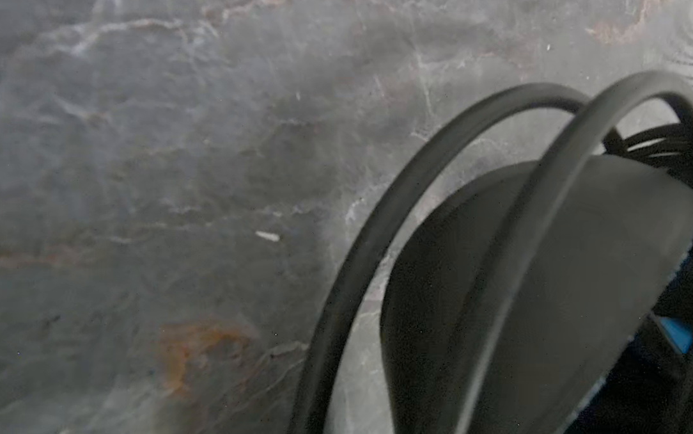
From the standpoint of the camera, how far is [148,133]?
8.4 centimetres

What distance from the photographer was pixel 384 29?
0.117 meters

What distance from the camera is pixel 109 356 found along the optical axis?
0.082m

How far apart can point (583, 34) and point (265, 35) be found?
0.178 meters

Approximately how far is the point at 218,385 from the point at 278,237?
0.031 meters

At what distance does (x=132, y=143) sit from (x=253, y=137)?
23 mm

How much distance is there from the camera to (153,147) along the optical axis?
0.084 meters

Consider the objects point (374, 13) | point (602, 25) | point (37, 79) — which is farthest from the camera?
point (602, 25)

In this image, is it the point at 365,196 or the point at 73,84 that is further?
the point at 365,196

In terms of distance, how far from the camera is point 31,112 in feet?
0.242

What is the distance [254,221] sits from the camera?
97 millimetres

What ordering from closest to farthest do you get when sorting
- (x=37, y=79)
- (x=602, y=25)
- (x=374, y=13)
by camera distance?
(x=37, y=79) < (x=374, y=13) < (x=602, y=25)

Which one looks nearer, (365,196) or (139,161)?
(139,161)

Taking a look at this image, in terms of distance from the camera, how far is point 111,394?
83 mm

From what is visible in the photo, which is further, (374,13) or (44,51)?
(374,13)

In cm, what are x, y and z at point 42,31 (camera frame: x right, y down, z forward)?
(-4.5, -2.6, 7.4)

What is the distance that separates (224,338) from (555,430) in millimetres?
66

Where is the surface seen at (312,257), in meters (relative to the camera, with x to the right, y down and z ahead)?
(-0.007, 0.009, 0.107)

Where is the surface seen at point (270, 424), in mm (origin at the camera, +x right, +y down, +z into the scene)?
(-17, 45, 103)

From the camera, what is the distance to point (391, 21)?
0.388 feet

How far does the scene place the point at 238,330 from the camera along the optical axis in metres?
0.096
